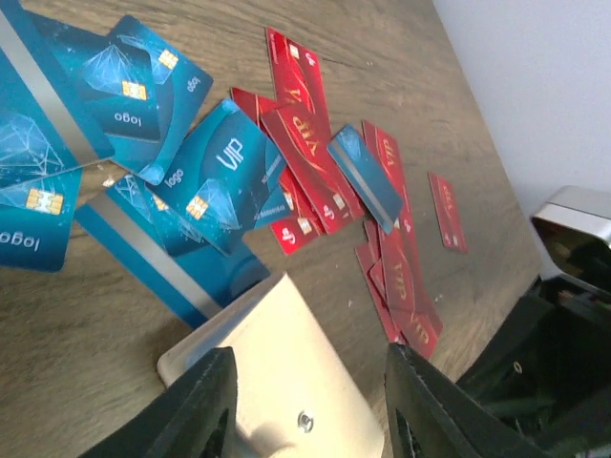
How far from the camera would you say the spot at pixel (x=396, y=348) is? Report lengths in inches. 3 inches
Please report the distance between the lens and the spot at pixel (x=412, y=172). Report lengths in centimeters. 38 centimeters
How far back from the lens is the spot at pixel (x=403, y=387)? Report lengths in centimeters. 8 centimeters
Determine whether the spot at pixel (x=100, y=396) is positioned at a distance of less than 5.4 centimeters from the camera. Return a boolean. False
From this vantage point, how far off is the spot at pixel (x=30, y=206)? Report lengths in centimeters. 14 centimeters
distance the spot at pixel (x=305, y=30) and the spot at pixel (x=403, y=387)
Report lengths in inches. 12 inches
